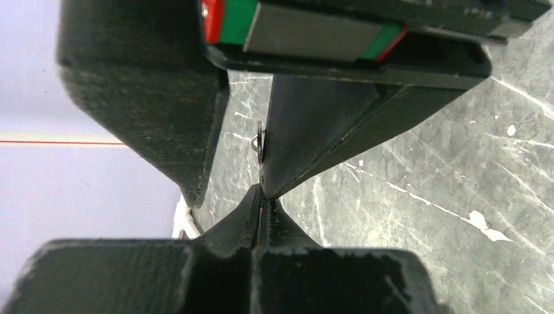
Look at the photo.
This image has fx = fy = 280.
Q1. Would point (470, 95) be farther from the viewpoint than point (54, 118)?
A1. no

Q2. Point (32, 229) or point (15, 62), which one's closer? Use a full sentence.
A2. Between point (15, 62) and point (32, 229), the one that comes first in depth is point (15, 62).

Q3. What depth does the camera see point (407, 146) at in centimeters? Use a full sentence.
A3. In camera coordinates, point (407, 146) has a depth of 29.2 cm.

Q4. Is point (43, 91) nearer to the point the photo was taken from than point (521, 84)?
A4. no

Q5. What's the as-the-crow-flies distance from point (407, 146) to point (470, 95) in centimeters? Use a full sentence.
A5. The estimated distance from point (470, 95) to point (407, 146) is 7.2 cm.

